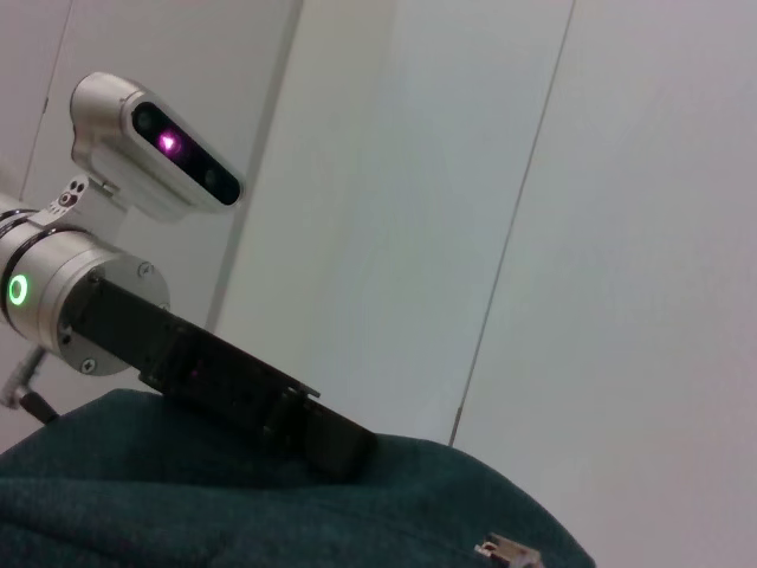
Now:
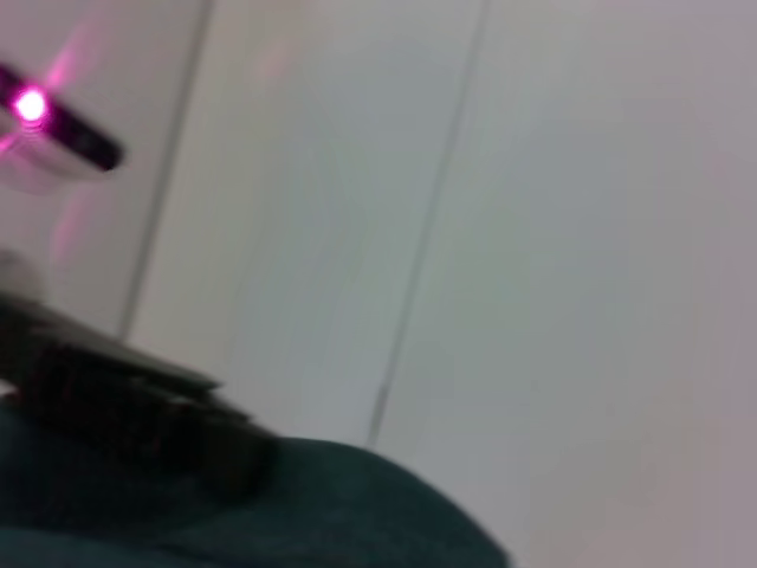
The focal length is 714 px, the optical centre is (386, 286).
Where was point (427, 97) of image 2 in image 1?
[503, 126]
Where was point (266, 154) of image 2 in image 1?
[344, 177]
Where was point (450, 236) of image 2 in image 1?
[522, 260]
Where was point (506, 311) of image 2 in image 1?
[577, 336]
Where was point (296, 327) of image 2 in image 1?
[367, 343]
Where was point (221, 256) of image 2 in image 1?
[297, 272]
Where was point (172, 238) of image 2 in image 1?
[250, 254]
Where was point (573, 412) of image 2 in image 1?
[641, 437]
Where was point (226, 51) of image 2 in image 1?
[309, 78]
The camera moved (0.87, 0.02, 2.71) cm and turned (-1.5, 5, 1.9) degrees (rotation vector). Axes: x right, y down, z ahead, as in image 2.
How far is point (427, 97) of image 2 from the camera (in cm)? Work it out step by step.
Match in image 1: (503, 126)
Lens distortion: small
With the camera's turn undone = (503, 126) rotated by (1.5, -5, -1.9) degrees = (435, 105)
Disparity in x = 435 − 427 = 8 px, too small to triangulate
Depth ≈ 65.7 cm
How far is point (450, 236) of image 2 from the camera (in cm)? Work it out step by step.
Match in image 1: (522, 260)
Lens distortion: small
With the camera's turn undone = (522, 260) rotated by (1.5, -5, -1.9) degrees = (457, 238)
Disparity in x = 457 − 450 = 7 px, too small to triangulate
Depth ≈ 60.1 cm
